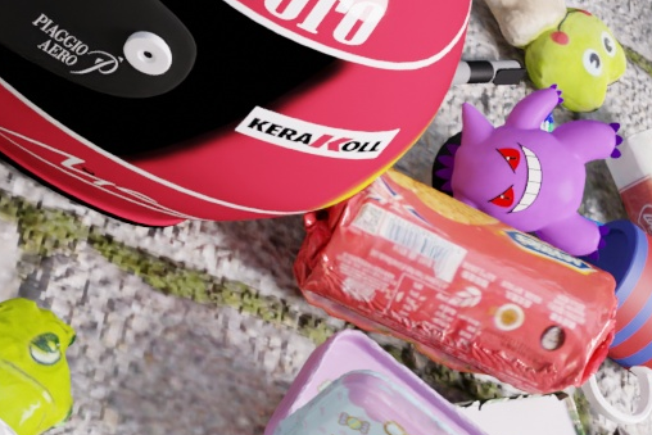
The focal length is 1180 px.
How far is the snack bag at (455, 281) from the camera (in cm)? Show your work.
Edges: (304, 217), (606, 354)
Real size ≈ 17.0 cm
Apparent size = √((606 − 304)² + (354 − 217)²) = 332 px
Distance from the camera = focal length × real size / apparent size = 1180 × 17.0 / 332 = 60.4 cm
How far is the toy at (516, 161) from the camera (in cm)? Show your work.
Edges: (436, 157), (601, 240)
Real size ≈ 10.1 cm
Apparent size = √((601 − 436)² + (240 − 157)²) = 185 px
Distance from the camera = focal length × real size / apparent size = 1180 × 10.1 / 185 = 64.4 cm
